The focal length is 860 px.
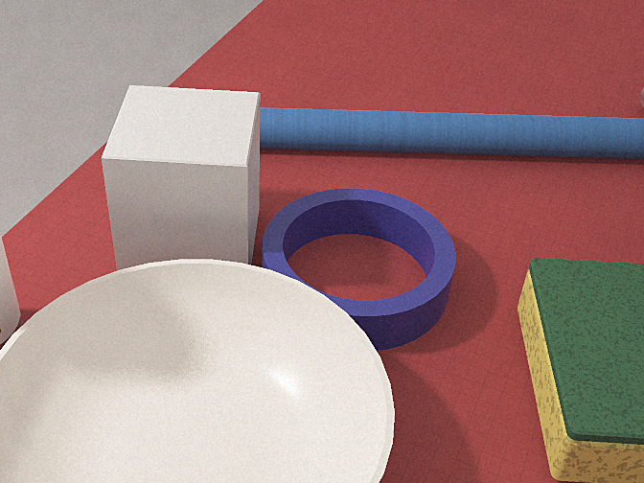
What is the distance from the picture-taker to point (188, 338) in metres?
0.40

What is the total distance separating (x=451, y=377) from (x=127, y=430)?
149mm

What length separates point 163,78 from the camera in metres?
2.09

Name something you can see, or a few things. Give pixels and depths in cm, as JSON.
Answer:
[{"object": "hammer", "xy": [514, 133], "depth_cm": 52.2}, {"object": "box", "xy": [183, 175], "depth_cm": 39.4}, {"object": "sponge", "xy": [617, 373], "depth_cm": 36.4}]

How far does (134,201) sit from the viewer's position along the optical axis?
0.40 meters

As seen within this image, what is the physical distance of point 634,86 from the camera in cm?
61.3

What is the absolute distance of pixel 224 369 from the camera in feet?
1.28

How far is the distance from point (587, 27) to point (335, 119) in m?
0.27

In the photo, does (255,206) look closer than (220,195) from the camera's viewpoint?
No

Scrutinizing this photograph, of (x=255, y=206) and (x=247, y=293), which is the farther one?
(x=255, y=206)

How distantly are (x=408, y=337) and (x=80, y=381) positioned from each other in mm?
154

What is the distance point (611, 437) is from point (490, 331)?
0.10 metres

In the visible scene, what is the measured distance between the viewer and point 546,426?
37.3cm

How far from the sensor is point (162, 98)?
1.404 feet

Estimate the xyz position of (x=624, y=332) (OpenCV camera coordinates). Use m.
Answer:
(0.132, 0.040, 0.382)

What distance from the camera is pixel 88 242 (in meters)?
0.46

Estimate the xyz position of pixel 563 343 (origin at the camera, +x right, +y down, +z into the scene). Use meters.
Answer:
(0.104, 0.044, 0.375)
